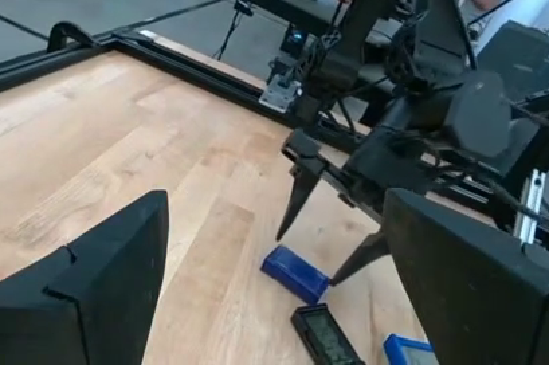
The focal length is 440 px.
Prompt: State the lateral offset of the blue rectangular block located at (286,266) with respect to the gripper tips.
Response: 3.9 centimetres right.

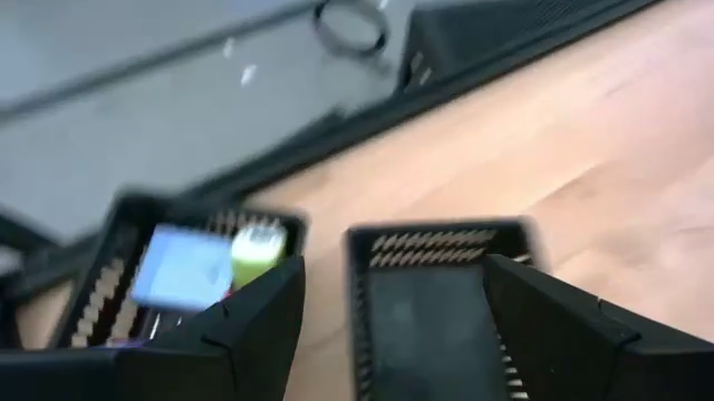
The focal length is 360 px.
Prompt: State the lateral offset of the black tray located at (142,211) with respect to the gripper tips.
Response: 13.7 centimetres left.

